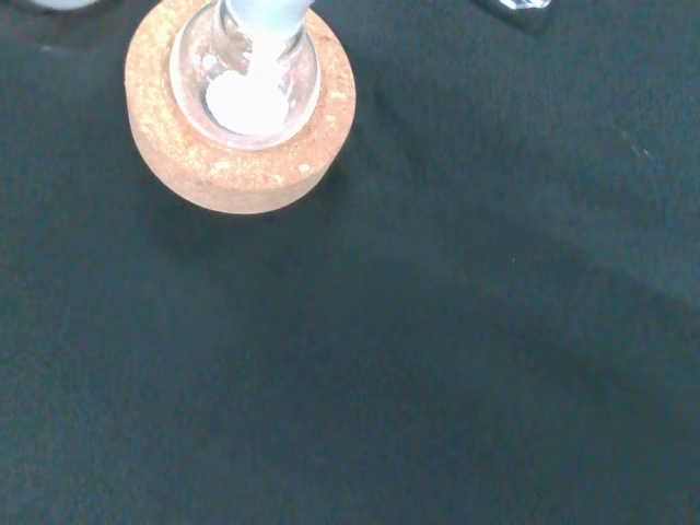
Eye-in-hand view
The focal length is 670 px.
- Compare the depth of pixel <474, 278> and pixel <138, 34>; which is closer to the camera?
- Pixel <138, 34>.
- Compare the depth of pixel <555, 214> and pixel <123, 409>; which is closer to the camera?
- Pixel <123, 409>.
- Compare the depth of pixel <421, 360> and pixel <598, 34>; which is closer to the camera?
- Pixel <421, 360>.
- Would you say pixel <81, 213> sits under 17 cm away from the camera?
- No.
